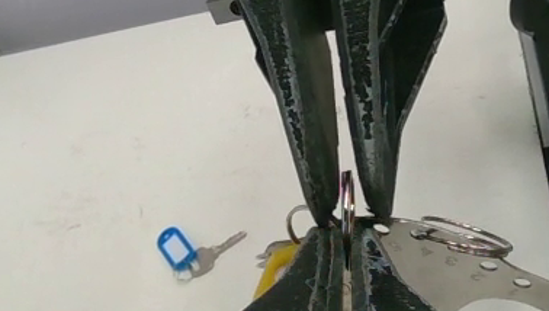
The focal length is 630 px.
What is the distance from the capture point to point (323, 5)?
0.525 feet

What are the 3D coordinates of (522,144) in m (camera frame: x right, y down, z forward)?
(0.196, -0.009, 0.480)

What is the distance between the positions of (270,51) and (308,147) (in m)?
0.024

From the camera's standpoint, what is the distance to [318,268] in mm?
113

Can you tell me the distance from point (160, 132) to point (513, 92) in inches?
13.38

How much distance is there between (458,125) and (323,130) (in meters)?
0.397

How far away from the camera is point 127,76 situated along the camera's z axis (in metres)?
0.732

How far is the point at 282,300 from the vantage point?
9.9 cm

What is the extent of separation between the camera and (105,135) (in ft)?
2.203

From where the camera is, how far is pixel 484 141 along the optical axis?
494mm

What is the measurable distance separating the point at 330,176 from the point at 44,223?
52.6cm

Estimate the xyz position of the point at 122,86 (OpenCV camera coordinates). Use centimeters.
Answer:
(-16.3, -7.5, 72.0)

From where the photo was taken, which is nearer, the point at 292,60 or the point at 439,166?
the point at 292,60

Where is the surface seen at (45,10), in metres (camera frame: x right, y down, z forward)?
(-0.304, -0.194, 0.897)

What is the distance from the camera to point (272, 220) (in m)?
0.518

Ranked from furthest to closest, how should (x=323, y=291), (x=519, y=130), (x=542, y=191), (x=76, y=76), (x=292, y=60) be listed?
1. (x=76, y=76)
2. (x=519, y=130)
3. (x=542, y=191)
4. (x=292, y=60)
5. (x=323, y=291)

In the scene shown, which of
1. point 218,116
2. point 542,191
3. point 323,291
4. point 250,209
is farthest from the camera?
point 218,116

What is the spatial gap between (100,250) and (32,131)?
0.219m

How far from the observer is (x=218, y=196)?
55.7 centimetres

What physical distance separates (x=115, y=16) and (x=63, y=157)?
0.285 m

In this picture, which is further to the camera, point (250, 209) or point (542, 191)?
point (250, 209)

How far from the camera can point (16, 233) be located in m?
0.620

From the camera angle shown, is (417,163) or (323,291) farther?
(417,163)
